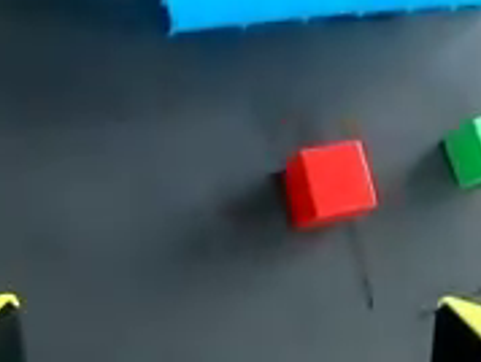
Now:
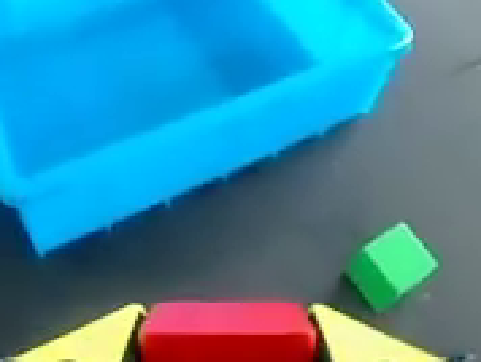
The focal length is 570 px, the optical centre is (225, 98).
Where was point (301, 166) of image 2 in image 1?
[428, 29]
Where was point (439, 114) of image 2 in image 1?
out of view
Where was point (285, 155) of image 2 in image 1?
[417, 14]
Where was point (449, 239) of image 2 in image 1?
out of view
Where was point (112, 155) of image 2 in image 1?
out of view
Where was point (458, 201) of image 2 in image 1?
out of view
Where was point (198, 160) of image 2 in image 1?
out of view
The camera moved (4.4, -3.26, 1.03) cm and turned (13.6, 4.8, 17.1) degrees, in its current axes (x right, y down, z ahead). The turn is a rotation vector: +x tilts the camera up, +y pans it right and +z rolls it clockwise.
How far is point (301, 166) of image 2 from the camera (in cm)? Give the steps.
Same point in image 1: (428, 29)
Lens distortion: too large to triangulate
Depth by eye ≈ 32.0 cm
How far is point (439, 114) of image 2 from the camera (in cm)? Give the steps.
Same point in image 1: out of view, so can't triangulate
Depth by eye ≈ 36.1 cm
